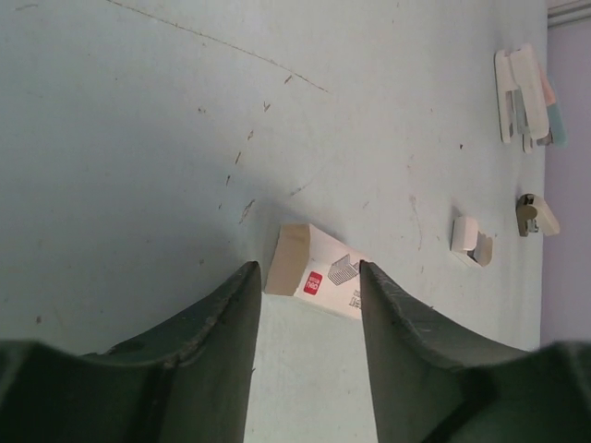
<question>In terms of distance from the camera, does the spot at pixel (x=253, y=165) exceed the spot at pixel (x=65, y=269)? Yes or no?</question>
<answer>yes</answer>
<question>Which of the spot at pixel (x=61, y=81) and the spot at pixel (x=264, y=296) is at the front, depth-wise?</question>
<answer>the spot at pixel (x=61, y=81)</answer>
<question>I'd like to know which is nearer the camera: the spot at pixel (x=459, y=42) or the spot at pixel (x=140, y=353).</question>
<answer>the spot at pixel (x=140, y=353)</answer>
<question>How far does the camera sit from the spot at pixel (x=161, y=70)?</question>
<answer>123 millimetres</answer>
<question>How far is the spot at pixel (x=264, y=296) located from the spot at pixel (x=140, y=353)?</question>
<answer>92 millimetres</answer>
